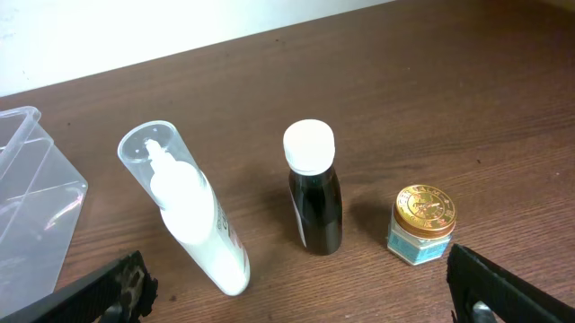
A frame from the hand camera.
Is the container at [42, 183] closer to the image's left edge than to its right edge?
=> yes
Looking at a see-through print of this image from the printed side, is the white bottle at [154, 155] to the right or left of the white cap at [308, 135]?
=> left
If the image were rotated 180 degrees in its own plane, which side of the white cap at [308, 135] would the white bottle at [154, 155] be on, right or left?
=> right
